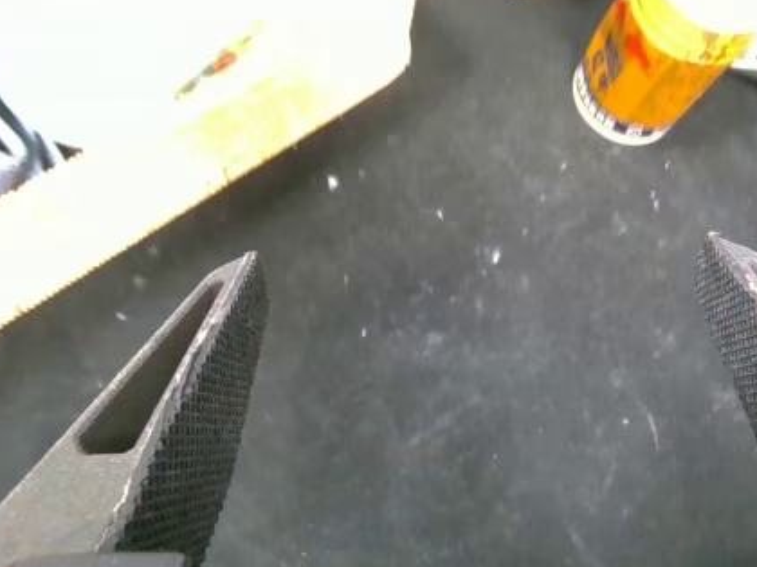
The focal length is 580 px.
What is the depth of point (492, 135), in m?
0.316
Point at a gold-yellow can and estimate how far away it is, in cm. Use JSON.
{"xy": [687, 15], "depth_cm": 24.8}
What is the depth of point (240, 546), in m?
0.240
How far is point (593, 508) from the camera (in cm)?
26.6
